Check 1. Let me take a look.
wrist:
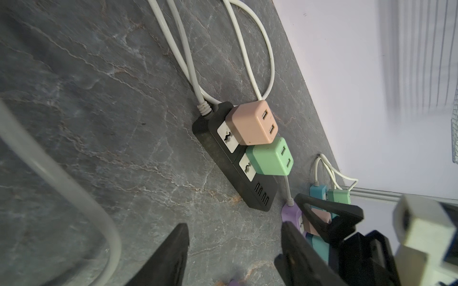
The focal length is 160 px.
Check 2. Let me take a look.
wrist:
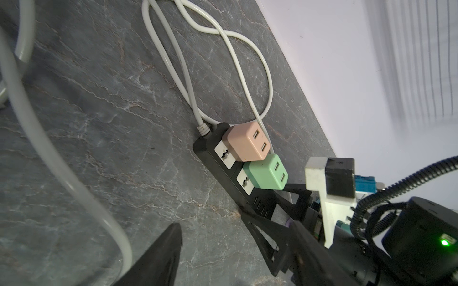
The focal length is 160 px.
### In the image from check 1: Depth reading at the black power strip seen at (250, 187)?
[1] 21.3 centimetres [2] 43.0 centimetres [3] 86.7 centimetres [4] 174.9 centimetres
1

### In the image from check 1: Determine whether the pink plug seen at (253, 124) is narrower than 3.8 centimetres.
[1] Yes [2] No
2

